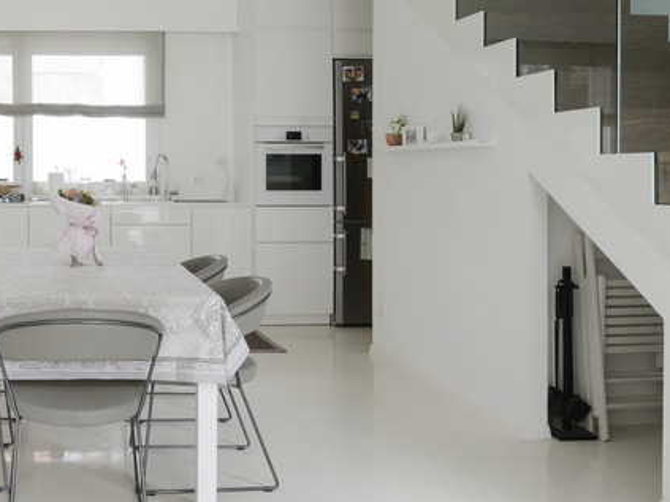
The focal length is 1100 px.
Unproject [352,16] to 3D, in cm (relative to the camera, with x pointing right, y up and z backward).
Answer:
(13, 184, -867)

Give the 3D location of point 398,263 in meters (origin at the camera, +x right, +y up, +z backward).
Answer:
(0.40, -0.08, -7.07)

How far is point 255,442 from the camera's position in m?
5.16

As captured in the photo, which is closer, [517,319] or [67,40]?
[517,319]

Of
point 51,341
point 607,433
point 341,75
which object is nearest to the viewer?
point 51,341

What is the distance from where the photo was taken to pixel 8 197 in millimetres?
8827

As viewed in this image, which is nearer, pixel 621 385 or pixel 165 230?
pixel 621 385

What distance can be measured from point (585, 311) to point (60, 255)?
261 centimetres

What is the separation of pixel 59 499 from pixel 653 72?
286 cm

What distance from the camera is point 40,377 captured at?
388cm

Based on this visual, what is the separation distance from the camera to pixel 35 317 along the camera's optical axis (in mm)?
3544

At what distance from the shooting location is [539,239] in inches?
207

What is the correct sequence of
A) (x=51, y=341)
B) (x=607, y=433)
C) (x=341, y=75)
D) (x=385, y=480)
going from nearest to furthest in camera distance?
1. (x=51, y=341)
2. (x=385, y=480)
3. (x=607, y=433)
4. (x=341, y=75)

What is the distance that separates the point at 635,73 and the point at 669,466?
153 centimetres

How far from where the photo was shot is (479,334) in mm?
5814

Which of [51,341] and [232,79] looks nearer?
[51,341]

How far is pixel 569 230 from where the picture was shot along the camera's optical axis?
5555 mm

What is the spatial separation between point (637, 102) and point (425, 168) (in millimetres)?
2218

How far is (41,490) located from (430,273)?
2.92 metres

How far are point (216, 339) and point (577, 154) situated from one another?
179 cm

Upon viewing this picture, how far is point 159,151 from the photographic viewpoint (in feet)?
30.9

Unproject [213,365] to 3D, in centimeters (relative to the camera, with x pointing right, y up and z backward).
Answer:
(-44, -41, -390)

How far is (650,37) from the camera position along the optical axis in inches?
177
